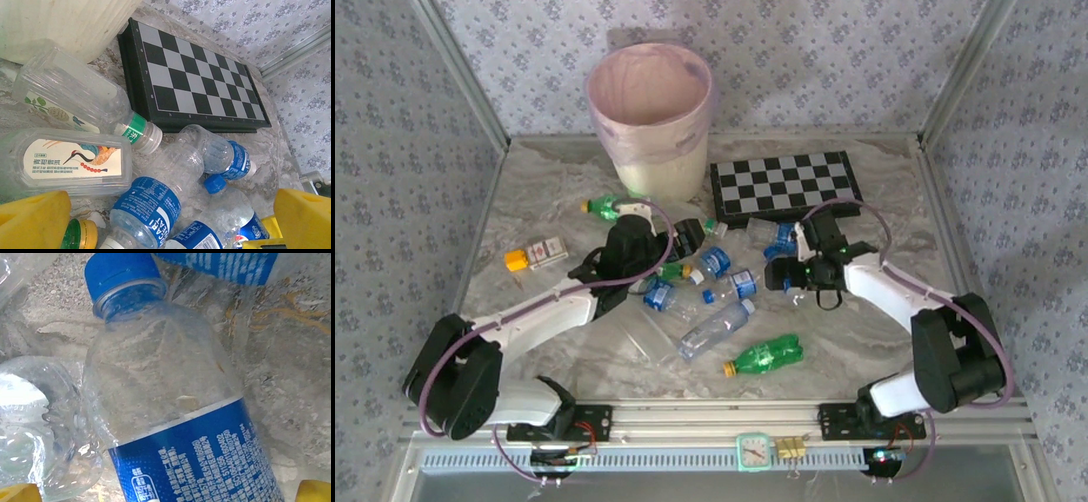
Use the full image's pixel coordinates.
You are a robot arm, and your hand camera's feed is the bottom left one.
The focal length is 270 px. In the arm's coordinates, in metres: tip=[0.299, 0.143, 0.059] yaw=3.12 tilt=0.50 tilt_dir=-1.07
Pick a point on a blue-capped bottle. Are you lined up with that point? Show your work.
Blue-capped bottle: at (179, 434)
Where the gripper would land: (169, 495)
Offset right in the picture ≈ 0.008 m
Offset up in the picture ≈ 0.023 m
Picture right, in the arm's axes = (cos(yaw), sin(yaw)) = (cos(3.12), sin(3.12)) = (-1.000, 0.022)
Picture up, in the arm's axes = (-sin(yaw), cos(yaw)) = (-0.022, -1.000)
Move = offset right × picture right + offset up × picture up = 0.008 × (-1.000, 0.022) + 0.023 × (-0.022, -1.000) = (-0.009, -0.023) m
Goal = tip + move = (0.299, 0.143) + (-0.009, -0.023) = (0.290, 0.120) m
Distance to move = √((-0.009)² + (-0.023)²) = 0.025 m
Lined up (within 0.02 m)? 0.025 ≥ 0.02, so no
